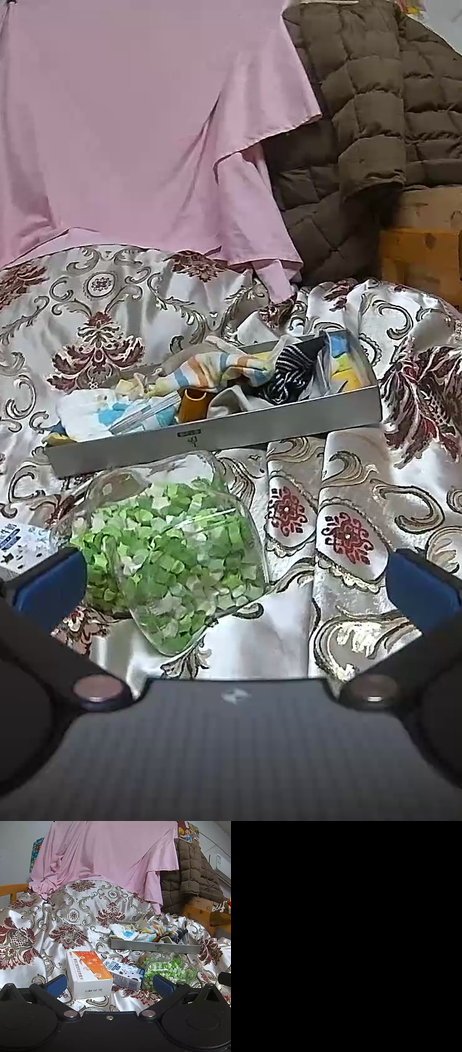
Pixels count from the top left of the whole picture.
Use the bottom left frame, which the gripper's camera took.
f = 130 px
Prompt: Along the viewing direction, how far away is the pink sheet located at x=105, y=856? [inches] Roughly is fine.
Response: 40 inches.

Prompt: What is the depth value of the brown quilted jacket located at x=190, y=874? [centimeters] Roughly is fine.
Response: 70 centimeters.

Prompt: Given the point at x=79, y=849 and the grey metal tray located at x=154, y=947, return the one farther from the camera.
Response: The point at x=79, y=849.

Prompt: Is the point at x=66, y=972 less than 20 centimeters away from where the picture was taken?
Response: No.

